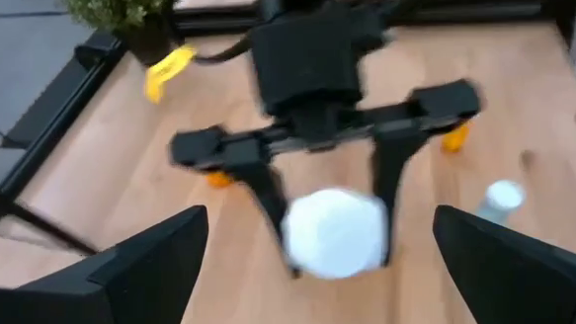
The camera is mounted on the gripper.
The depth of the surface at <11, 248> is 13 inches.
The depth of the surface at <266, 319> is 12 inches.
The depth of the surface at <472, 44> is 19 inches.
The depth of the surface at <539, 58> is 17 inches.
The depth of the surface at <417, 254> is 12 inches.
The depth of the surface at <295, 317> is 11 inches.
